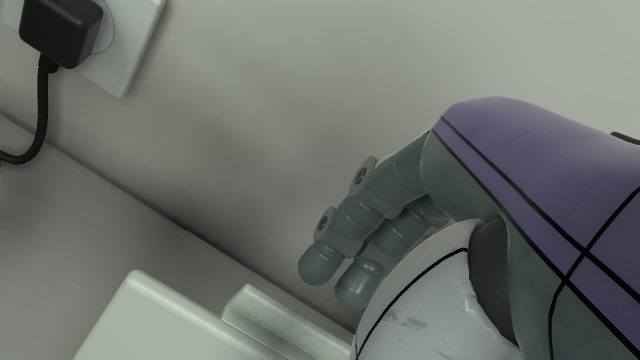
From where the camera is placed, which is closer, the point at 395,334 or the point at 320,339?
the point at 395,334

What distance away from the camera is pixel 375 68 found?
11.43 inches

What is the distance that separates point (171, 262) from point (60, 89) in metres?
0.14

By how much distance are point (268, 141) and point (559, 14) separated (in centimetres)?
17.9

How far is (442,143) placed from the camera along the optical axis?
0.404ft

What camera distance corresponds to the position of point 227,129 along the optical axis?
34.9 centimetres

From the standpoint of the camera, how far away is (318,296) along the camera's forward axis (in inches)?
17.31

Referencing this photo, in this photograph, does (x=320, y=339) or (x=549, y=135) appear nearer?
(x=549, y=135)

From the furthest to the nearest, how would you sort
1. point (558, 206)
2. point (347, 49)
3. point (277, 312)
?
point (347, 49) → point (277, 312) → point (558, 206)

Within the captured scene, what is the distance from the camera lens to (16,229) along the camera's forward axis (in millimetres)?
359

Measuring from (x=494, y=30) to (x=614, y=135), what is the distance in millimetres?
174

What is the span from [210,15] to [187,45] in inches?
1.06

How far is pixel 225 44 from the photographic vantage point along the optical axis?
307mm

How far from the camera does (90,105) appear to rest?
0.37 meters

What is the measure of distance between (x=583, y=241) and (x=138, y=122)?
0.34m

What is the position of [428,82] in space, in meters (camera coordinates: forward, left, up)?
(0.287, -0.057, 0.051)

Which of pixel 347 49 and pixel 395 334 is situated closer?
pixel 395 334

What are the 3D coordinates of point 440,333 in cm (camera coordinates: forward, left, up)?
(8.7, -1.9, -2.4)

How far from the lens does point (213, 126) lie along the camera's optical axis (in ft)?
1.15

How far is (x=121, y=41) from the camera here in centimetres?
31.5

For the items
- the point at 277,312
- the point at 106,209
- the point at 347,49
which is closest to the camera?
the point at 277,312

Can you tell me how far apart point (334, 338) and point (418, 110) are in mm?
149

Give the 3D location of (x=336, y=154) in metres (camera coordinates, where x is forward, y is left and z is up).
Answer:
(0.337, -0.010, 0.016)
